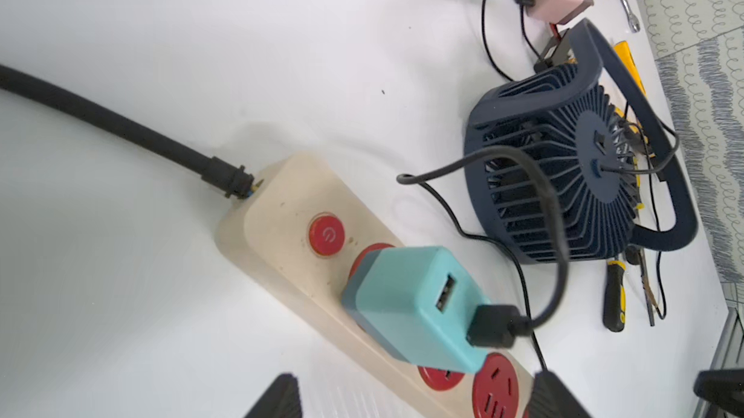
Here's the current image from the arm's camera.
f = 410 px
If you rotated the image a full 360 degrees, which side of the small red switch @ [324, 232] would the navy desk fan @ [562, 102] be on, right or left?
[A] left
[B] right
B
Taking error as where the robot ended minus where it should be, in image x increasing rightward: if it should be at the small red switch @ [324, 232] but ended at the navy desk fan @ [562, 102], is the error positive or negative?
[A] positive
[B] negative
A
